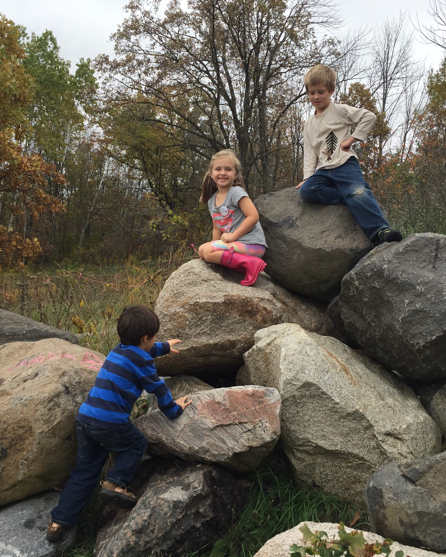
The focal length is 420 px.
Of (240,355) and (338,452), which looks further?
(240,355)

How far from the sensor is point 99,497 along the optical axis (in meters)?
2.40

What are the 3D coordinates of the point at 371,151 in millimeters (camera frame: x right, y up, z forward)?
(5594, 4795, 15781)

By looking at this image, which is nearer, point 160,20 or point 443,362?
point 443,362

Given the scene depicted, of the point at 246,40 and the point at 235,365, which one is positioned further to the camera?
the point at 246,40

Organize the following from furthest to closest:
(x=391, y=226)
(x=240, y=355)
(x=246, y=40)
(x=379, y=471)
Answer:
1. (x=246, y=40)
2. (x=391, y=226)
3. (x=240, y=355)
4. (x=379, y=471)

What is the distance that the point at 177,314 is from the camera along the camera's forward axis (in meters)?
3.08

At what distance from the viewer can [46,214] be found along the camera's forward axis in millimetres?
18469

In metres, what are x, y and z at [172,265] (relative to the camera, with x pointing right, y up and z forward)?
(-0.89, 0.22, 7.33)

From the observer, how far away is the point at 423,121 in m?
15.6

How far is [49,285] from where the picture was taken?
21.5 feet

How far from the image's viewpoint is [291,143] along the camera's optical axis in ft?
33.7

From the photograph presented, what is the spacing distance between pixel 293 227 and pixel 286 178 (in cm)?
801

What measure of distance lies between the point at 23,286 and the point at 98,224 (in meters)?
11.8

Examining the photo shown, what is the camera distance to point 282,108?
9961mm

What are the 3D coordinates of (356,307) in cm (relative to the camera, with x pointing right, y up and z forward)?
(93, -20, 291)

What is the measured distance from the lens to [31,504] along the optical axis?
261 cm

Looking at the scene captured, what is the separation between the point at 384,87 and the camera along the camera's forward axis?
18.5 m

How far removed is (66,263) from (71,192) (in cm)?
415

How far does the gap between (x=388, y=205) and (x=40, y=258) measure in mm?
14798

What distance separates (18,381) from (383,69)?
19666mm

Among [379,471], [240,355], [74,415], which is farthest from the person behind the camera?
[240,355]

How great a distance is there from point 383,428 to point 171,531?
4.43 feet
